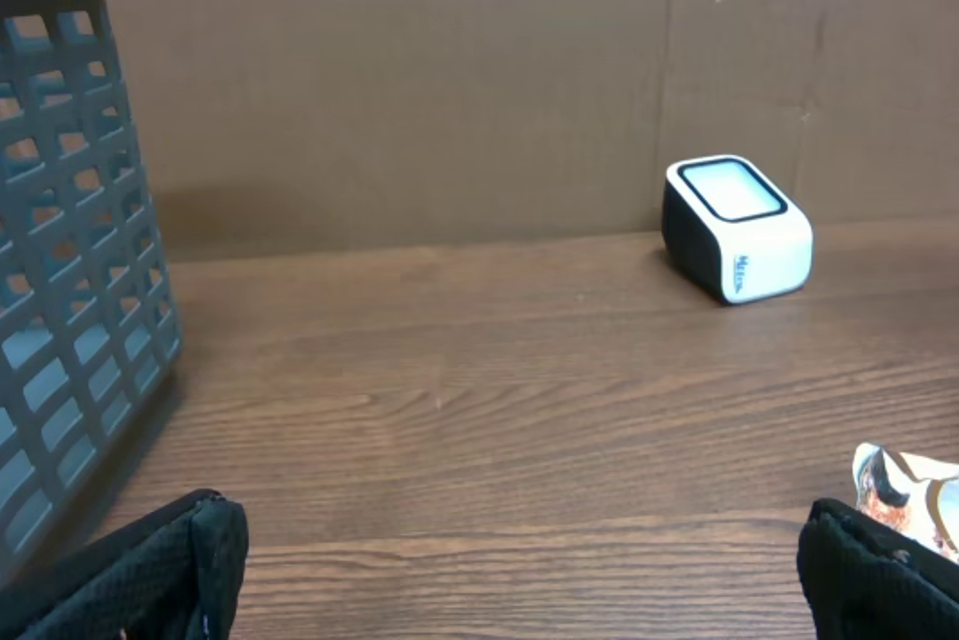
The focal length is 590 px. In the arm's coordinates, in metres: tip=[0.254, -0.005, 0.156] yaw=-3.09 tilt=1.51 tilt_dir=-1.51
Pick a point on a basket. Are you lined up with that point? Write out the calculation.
Basket: at (56, 312)
Where the gripper would land if it went straight down: below the picture
Offset right in the picture: about -0.213 m
Offset up in the picture: about 0.164 m
Picture right, in the arm's axes = (cos(yaw), sin(yaw)) = (cos(-3.09), sin(-3.09)) = (-0.999, -0.052)
Picture up, in the arm's axes = (-sin(yaw), cos(yaw)) = (0.052, -0.999)
Move = offset right * picture right + offset up * picture up = -0.213 * (-0.999, -0.052) + 0.164 * (0.052, -0.999) = (0.221, -0.153) m
New position = tip + move = (0.254, -0.005) + (0.221, -0.153) = (0.475, -0.158) m
Distance to move = sqrt(0.221^2 + (-0.153)^2) = 0.269 m
Lined up (within 0.02 m)? 0.269 >= 0.02, so no
